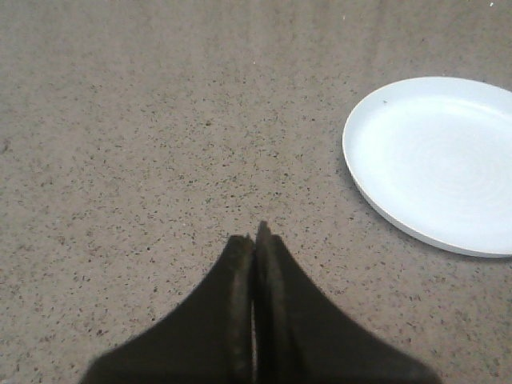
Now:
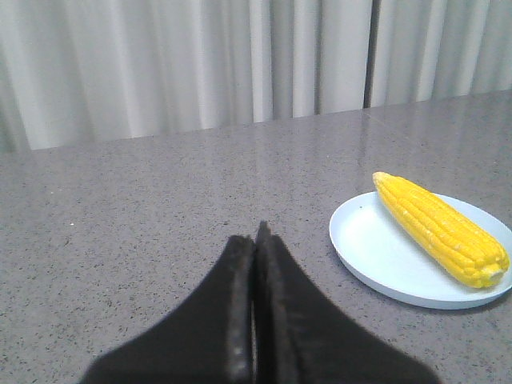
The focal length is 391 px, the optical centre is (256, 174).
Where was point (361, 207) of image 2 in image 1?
[385, 102]
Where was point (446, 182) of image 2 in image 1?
[496, 60]
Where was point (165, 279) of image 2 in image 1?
[131, 206]
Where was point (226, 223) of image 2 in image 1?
[208, 123]
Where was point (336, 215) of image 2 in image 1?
[352, 118]
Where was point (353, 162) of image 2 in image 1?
[376, 27]
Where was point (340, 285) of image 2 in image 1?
[352, 217]
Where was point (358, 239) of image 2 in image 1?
[379, 150]
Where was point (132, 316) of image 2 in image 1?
[91, 260]
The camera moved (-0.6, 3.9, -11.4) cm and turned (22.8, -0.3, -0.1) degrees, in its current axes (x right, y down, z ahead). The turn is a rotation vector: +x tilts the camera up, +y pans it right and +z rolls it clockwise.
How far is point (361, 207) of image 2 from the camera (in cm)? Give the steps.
Match in image 1: (385, 102)
Lens distortion: small
With the camera's turn undone = (385, 102) rotated by (-22.8, 0.3, 0.1) degrees = (388, 260)
Disparity in y = 260 - 207 = 53 px
Pixels from centre = 260 - 174 = 86 px
Depth = (focal length · move down - pixels from centre · move ahead) / disparity = (391 · 3.9 - 86 · (-11.4)) / 53 = (1524.9 - (-980.4)) / 53 = 2505.3 / 53 = 47.3 cm
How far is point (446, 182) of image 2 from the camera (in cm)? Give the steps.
Match in image 1: (496, 60)
Lens distortion: small
With the camera's turn undone = (496, 60) rotated by (-22.8, 0.3, 0.1) degrees = (491, 219)
Disparity in x = 491 - 446 = 45 px
Pixels from centre = 491 - 256 = 235 px
Depth = (focal length · move right - pixels from centre · move ahead) / disparity = (391 · (-0.6) - 235 · (-11.4)) / 45 = (-234.6 - (-2679)) / 45 = 2444.4 / 45 = 54.3 cm
